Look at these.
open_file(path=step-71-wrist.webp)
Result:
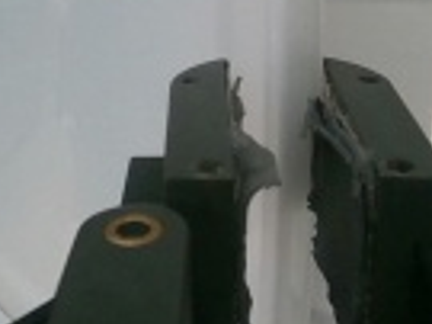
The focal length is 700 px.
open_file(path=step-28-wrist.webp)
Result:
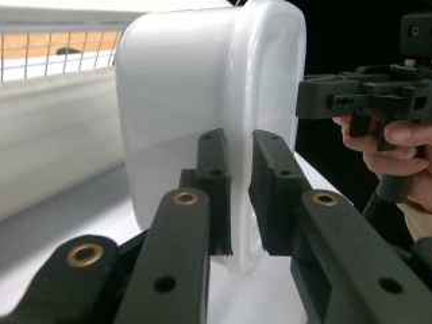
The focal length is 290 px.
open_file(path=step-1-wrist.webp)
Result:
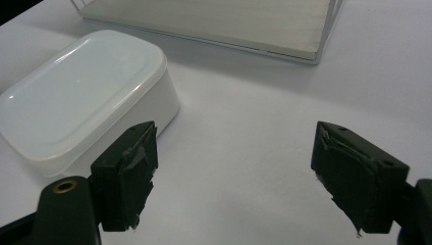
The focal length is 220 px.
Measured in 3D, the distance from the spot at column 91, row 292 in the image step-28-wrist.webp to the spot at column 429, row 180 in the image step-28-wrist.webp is 28.9 centimeters.
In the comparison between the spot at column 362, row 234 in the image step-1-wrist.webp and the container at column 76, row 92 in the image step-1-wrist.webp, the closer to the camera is the spot at column 362, row 234 in the image step-1-wrist.webp.
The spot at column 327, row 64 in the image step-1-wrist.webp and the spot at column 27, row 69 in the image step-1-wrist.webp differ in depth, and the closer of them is the spot at column 327, row 64 in the image step-1-wrist.webp.
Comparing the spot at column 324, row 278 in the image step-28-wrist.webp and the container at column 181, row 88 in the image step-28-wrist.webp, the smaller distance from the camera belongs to the spot at column 324, row 278 in the image step-28-wrist.webp.
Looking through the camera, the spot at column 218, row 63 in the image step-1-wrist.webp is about 25.4 centimeters away.
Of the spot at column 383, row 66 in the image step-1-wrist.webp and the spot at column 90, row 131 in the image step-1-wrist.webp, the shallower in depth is the spot at column 90, row 131 in the image step-1-wrist.webp.
